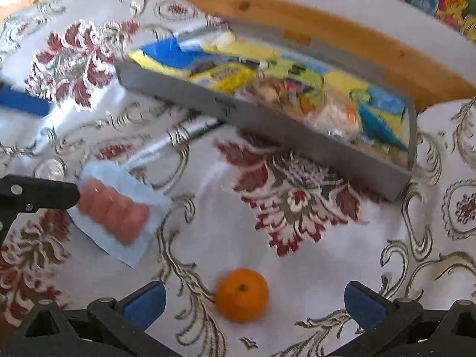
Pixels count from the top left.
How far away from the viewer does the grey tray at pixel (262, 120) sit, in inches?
9.6 in
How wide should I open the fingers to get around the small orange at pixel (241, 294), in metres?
0.037 m
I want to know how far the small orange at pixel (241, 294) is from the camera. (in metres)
0.176 m
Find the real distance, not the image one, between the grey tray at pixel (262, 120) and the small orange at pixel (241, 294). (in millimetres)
155 mm
